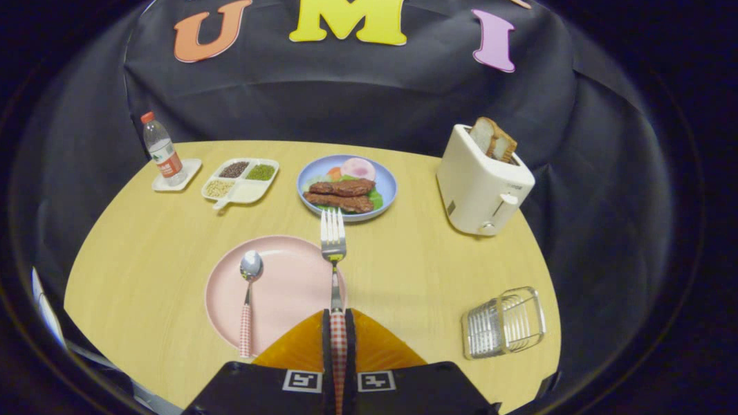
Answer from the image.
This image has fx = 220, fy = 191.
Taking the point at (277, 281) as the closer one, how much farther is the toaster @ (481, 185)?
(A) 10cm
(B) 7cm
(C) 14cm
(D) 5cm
(D)
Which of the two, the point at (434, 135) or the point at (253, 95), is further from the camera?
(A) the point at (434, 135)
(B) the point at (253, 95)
(A)
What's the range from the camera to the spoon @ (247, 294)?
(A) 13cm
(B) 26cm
(B)
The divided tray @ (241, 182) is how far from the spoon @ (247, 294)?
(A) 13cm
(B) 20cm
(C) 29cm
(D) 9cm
(C)
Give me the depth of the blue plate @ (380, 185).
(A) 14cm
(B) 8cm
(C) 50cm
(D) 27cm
(C)
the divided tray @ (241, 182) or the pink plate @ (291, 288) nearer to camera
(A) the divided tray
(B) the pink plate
(B)
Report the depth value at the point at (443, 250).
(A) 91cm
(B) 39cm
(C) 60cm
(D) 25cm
(B)
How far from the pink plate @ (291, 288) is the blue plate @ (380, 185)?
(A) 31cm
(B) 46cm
(A)
